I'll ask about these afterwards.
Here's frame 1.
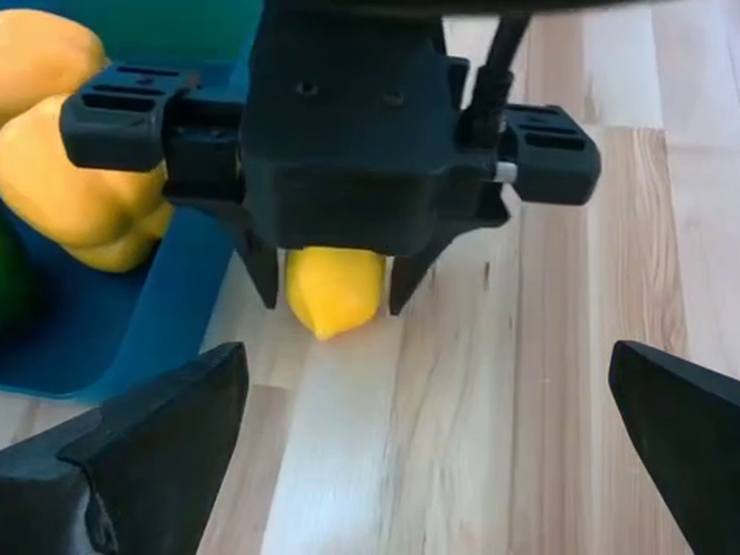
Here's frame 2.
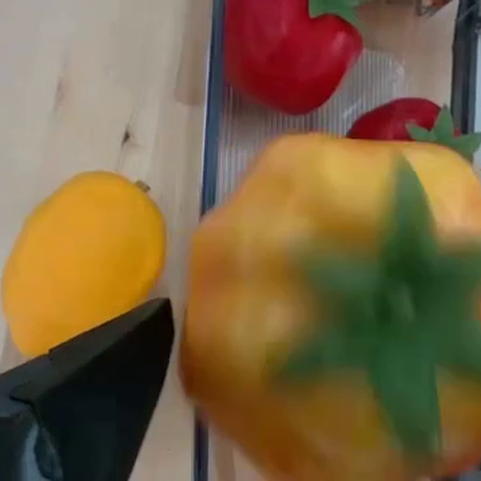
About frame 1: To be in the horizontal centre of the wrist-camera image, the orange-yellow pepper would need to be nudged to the right.
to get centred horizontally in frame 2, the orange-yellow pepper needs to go left.
